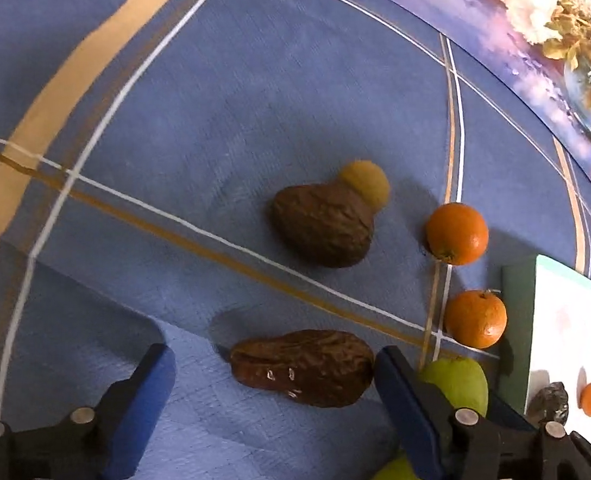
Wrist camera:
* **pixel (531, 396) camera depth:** 18.6 centimeters.
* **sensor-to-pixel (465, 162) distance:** 21.2 centimeters.
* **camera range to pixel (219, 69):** 16.0 centimeters.
